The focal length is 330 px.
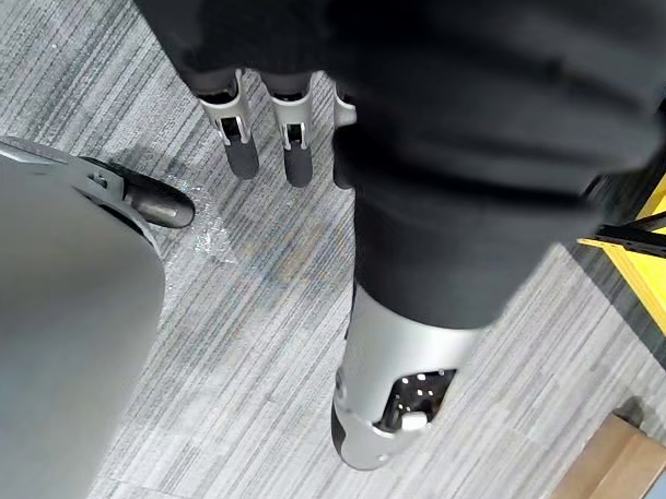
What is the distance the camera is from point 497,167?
6.1cm

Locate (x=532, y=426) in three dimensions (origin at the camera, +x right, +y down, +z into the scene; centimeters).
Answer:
(58.0, 51.7, 94.2)

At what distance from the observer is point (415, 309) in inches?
3.89

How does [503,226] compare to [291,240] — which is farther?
[291,240]

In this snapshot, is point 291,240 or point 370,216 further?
point 291,240

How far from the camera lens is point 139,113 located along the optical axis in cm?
56.2

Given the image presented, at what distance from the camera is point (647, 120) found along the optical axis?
0.065 meters

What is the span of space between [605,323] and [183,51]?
1.215 metres

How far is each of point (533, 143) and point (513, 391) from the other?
101.8 centimetres

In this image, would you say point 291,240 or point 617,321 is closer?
point 291,240

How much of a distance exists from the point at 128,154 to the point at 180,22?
0.600 meters

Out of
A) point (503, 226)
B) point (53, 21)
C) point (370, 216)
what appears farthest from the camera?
point (53, 21)

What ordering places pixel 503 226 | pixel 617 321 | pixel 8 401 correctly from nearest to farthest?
pixel 503 226 < pixel 8 401 < pixel 617 321

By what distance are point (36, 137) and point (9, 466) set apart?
1.913 feet

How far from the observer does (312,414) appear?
759 millimetres

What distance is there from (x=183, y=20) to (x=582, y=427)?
1.409 m

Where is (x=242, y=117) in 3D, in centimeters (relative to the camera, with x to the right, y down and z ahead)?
(-4.1, -6.0, 15.4)

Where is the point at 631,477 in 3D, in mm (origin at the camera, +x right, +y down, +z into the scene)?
(885, 677, 934)

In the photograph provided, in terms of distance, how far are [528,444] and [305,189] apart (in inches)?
39.10

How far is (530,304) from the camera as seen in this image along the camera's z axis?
0.823 metres

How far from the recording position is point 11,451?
0.131 meters

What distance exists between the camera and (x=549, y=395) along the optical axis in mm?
934

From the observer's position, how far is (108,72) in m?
0.540
